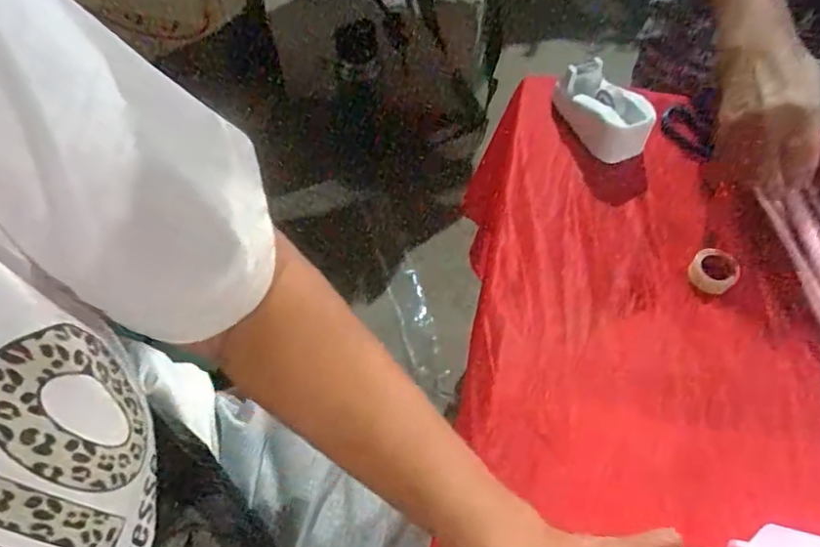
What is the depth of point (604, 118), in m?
0.528
